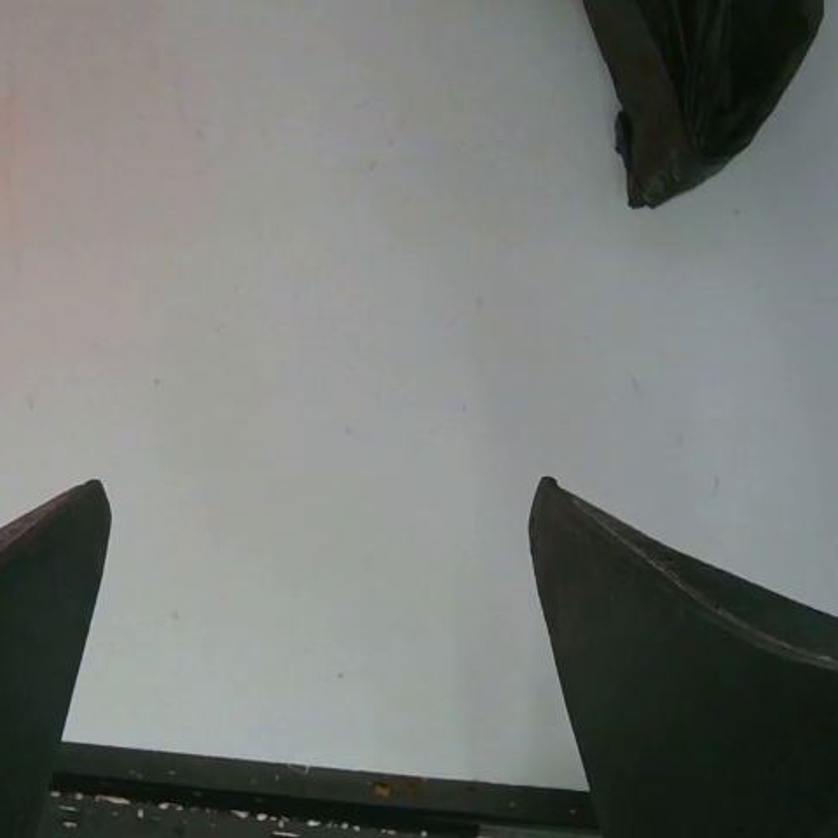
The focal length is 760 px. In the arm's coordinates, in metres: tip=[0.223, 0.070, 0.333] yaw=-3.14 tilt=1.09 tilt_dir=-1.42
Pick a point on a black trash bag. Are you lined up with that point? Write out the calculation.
Black trash bag: at (706, 56)
Spot straight below the gripper: (467, 536)
Offset right in the image ≈ 0.144 m
Offset up in the image ≈ 0.258 m
Image right, in the arm's axes = (cos(yaw), sin(yaw)) = (cos(-3.14), sin(-3.14)) = (-1.000, -0.002)
Image up, in the arm's axes = (-sin(yaw), cos(yaw)) = (0.002, -1.000)
Move = offset right * image right + offset up * image up = 0.144 * (-1.000, -0.002) + 0.258 * (0.002, -1.000) = (-0.143, -0.258) m
Goal = tip + move = (0.223, 0.070) + (-0.143, -0.258) = (0.080, -0.188) m
Length of the move = sqrt((-0.143)^2 + (-0.258)^2) = 0.295 m
Lined up (within 0.02 m)? 0.295 >= 0.02, so no
